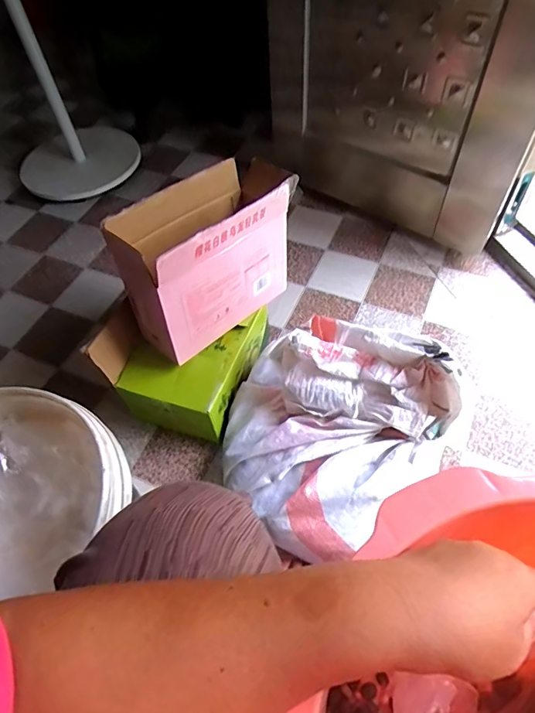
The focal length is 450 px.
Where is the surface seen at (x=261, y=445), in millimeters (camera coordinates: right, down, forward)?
(-10, 149, 753)

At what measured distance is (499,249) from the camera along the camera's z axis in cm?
108.3

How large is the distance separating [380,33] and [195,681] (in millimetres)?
1030

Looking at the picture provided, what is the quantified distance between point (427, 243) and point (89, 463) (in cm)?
94.0

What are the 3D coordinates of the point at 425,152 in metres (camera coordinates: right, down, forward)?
(0.340, -0.439, 0.975)

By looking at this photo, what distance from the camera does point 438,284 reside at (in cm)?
105.2

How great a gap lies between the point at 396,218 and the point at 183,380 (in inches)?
29.17

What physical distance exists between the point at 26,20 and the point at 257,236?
44.67 inches

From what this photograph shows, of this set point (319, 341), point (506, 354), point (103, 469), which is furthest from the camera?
point (506, 354)

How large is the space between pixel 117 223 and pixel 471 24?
68.3 centimetres

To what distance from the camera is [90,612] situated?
0.234m

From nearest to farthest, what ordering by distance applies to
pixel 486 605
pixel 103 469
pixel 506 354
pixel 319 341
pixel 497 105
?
pixel 486 605, pixel 103 469, pixel 319 341, pixel 497 105, pixel 506 354

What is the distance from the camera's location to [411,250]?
111.9 cm

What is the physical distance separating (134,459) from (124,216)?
432mm

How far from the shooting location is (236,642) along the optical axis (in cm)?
22.8

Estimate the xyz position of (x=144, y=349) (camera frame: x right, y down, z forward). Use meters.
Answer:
(-0.220, -0.013, 0.809)

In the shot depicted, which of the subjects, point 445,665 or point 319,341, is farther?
point 319,341

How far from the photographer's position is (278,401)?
0.813m

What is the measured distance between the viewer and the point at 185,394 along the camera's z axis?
76.7 cm

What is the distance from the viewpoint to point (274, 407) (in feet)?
2.662

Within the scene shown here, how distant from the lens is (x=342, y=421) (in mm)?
740

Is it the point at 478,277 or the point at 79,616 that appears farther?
the point at 478,277

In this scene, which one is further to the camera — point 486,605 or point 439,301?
point 439,301
